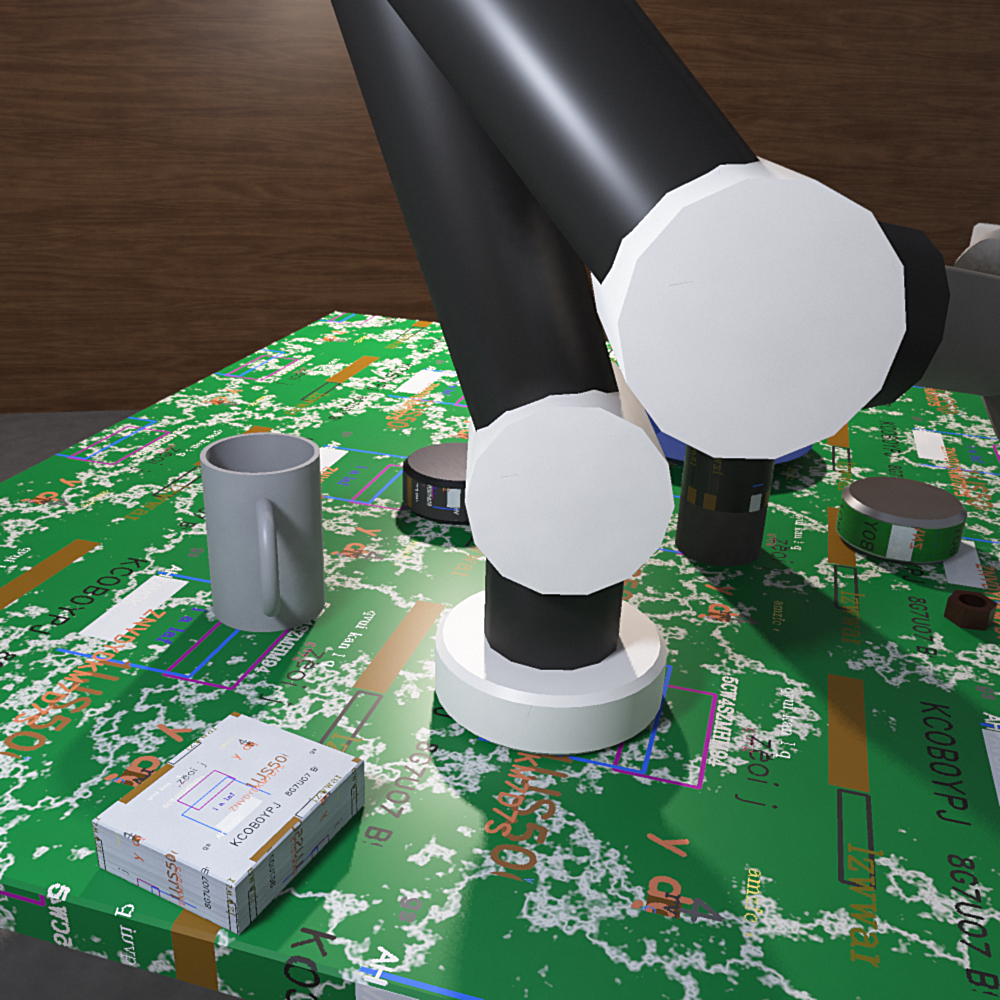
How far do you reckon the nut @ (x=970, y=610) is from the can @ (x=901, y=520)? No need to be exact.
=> 9 cm
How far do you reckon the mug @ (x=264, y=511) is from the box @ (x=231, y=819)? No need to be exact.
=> 18 cm
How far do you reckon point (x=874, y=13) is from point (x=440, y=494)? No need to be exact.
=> 317 cm
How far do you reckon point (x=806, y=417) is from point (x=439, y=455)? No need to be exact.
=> 46 cm
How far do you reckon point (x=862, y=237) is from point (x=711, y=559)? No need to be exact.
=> 40 cm
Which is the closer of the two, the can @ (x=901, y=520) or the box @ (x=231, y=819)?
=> The box
